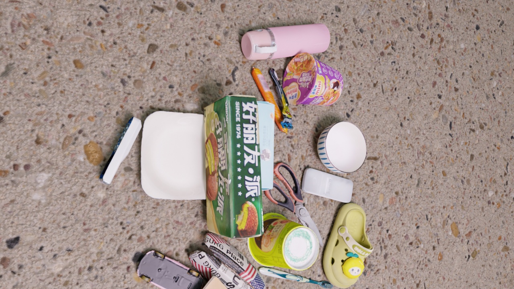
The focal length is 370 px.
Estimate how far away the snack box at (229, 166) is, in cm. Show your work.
Edges: (231, 95), (235, 238)
Actual size across the view ~ 25.6 cm
Size in the image = sqrt((235 - 231)**2 + (238 - 95)**2) = 143 px
Depth = focal length * actual size / size in the image = 370 * 25.6 / 143 = 66.2 cm
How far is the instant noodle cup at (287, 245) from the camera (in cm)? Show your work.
Edges: (247, 241), (318, 241)
Actual size across the view ~ 14.0 cm
Size in the image = 318 - 247 = 71 px
Depth = focal length * actual size / size in the image = 370 * 14.0 / 71 = 73.0 cm
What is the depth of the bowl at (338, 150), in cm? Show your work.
Edges: (341, 121), (341, 173)
Actual size across the view ~ 11.8 cm
Size in the image = 173 - 121 = 52 px
Depth = focal length * actual size / size in the image = 370 * 11.8 / 52 = 84.0 cm
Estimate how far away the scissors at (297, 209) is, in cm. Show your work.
Edges: (279, 162), (321, 246)
Actual size across the view ~ 20.6 cm
Size in the image = sqrt((321 - 279)**2 + (246 - 162)**2) = 94 px
Depth = focal length * actual size / size in the image = 370 * 20.6 / 94 = 81.1 cm
